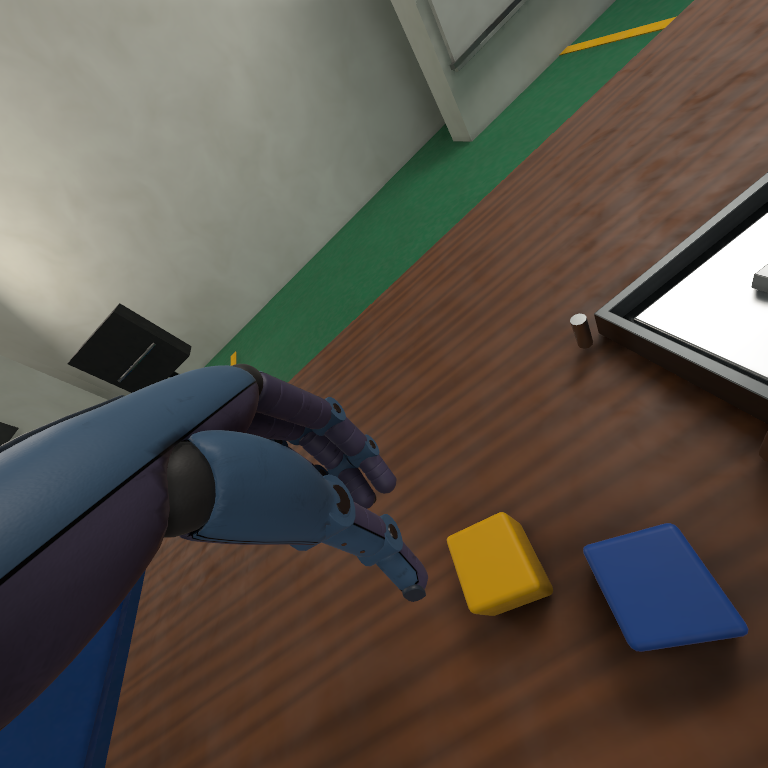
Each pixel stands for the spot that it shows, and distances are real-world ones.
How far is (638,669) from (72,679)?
2.375 metres

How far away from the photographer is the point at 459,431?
12.98 inches

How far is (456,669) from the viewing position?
23.1 cm

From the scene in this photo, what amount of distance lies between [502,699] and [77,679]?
229.9 cm

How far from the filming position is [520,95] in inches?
100.68

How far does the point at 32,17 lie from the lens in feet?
6.819

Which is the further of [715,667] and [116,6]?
[116,6]

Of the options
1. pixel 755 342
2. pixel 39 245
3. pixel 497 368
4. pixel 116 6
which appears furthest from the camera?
pixel 39 245

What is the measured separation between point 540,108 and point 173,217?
3.072 metres

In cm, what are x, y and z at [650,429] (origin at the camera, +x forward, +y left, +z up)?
(23.6, -19.4, -3.3)

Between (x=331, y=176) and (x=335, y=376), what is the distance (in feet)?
10.895

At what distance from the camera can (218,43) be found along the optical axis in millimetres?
2409

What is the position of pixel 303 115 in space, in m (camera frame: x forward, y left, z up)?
(2.808, 0.696, 2.321)

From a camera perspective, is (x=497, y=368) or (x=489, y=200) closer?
(x=497, y=368)

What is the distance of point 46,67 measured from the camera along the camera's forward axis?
220.7cm

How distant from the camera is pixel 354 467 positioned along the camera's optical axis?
196mm

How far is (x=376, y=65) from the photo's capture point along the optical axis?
9.138ft

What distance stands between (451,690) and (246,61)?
3711mm

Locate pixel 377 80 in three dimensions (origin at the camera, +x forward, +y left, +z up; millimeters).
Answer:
(2844, 57, 2658)

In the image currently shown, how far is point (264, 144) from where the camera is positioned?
2.829 meters

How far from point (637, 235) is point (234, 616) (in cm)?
60.3

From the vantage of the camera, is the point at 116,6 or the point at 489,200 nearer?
the point at 489,200

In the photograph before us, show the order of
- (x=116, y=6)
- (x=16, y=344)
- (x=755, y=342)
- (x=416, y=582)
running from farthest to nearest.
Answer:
(x=16, y=344), (x=116, y=6), (x=755, y=342), (x=416, y=582)
